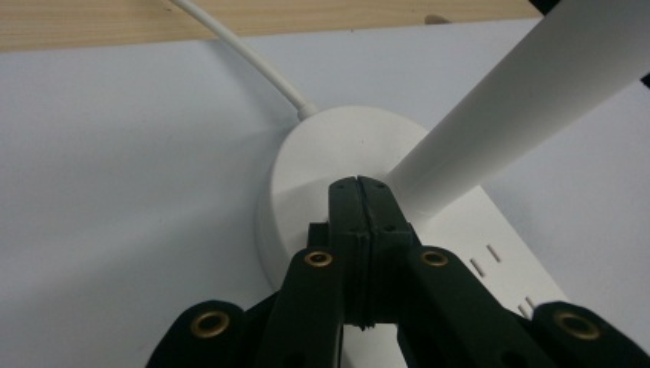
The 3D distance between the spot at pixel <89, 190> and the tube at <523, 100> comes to 14.1 cm.
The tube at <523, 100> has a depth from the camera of 7.3 cm.
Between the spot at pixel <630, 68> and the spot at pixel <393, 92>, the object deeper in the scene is the spot at pixel <393, 92>.
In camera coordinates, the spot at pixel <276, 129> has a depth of 16.5 cm.
